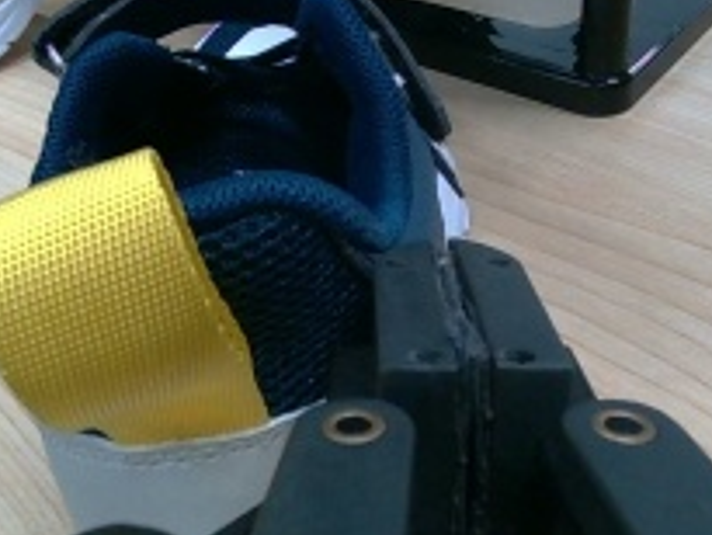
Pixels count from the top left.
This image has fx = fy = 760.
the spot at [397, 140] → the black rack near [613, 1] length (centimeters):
15
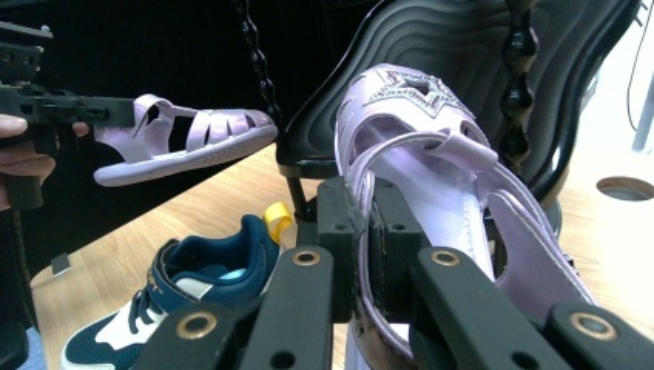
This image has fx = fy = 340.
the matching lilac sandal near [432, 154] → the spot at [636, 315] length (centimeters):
25
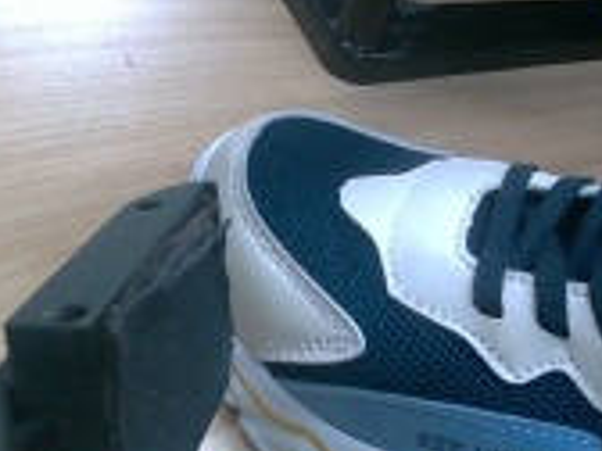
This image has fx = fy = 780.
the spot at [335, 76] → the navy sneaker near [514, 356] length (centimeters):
15
